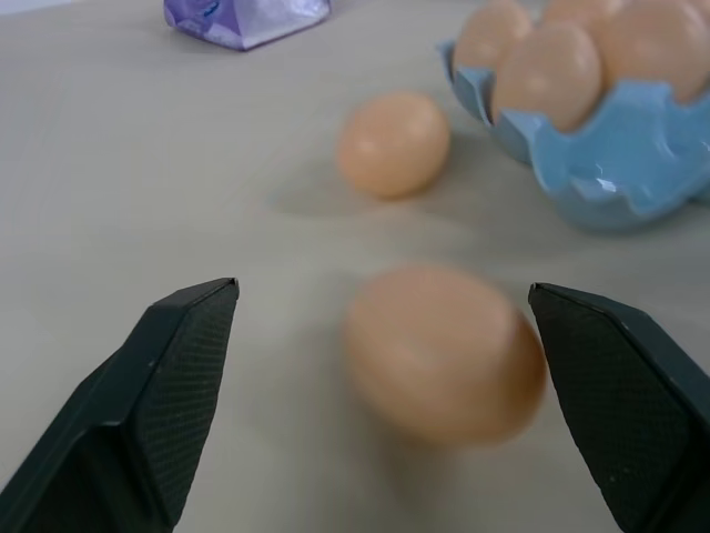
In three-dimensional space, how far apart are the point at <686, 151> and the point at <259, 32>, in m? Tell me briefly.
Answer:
The point at <686, 151> and the point at <259, 32> are 0.311 m apart.
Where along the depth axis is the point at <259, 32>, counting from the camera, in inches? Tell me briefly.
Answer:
Relative to the camera, the point at <259, 32> sits at a depth of 13.7 in.
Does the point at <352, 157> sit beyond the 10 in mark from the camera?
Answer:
nope
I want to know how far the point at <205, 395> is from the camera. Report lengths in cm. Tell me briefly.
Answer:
The point at <205, 395> has a depth from the camera of 8.0 cm.
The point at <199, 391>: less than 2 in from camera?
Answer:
nope
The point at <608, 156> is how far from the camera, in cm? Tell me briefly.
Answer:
The point at <608, 156> lies at roughly 15.7 cm from the camera.
